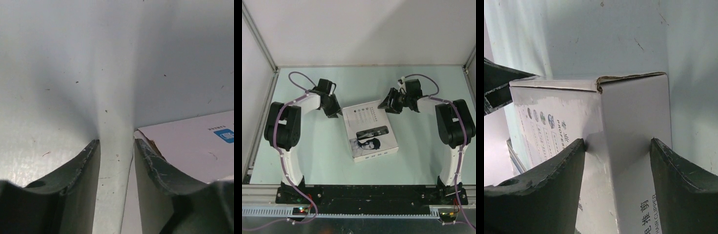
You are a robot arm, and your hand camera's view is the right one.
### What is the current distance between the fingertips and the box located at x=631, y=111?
Roughly 0.029 m.

